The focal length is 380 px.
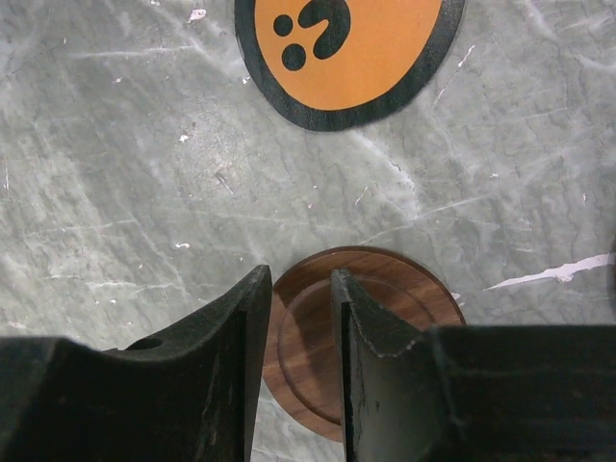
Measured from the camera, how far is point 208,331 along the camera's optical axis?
0.083m

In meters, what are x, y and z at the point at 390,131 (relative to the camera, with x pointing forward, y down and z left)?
(0.144, -0.037, -0.029)

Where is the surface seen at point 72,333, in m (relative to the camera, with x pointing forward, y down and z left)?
(0.193, 0.054, 0.125)

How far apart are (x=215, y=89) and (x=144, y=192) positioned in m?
0.056

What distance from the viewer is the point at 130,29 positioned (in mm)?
156

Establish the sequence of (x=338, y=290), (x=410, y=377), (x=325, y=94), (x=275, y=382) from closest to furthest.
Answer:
(x=410, y=377) → (x=338, y=290) → (x=325, y=94) → (x=275, y=382)

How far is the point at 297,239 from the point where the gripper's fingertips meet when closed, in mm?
16

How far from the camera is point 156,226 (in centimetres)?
17.1

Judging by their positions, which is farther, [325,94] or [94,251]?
[94,251]

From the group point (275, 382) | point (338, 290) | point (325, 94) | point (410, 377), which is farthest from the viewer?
point (275, 382)

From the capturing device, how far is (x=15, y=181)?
0.594 ft

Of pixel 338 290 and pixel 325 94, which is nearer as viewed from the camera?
pixel 338 290

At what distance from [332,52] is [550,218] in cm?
10.2

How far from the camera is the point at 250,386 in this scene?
0.102 metres

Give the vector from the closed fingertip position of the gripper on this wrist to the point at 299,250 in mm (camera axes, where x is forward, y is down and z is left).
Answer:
(11, -7, 3)

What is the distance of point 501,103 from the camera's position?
13.5cm

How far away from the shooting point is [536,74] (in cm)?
13.1

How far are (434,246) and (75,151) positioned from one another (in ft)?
0.538

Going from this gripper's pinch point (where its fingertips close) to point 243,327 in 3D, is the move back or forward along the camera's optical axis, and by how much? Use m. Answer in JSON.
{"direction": "back", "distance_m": 0.056}

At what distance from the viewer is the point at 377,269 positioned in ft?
0.497

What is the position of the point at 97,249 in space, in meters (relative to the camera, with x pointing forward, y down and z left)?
(0.180, 0.010, 0.104)

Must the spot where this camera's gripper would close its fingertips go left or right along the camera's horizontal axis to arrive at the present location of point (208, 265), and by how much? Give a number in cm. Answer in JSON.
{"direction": "left", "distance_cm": 4.5}

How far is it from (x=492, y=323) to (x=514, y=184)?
5.6cm

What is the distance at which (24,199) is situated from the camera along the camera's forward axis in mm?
182

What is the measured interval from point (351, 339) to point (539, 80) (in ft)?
0.382

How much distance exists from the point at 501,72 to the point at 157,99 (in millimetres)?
136

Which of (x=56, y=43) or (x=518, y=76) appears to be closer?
(x=518, y=76)
